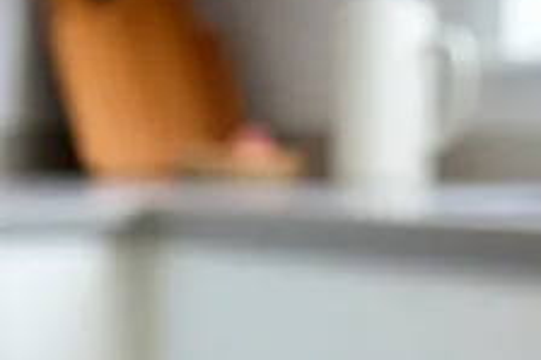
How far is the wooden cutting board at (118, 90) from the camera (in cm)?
391.4
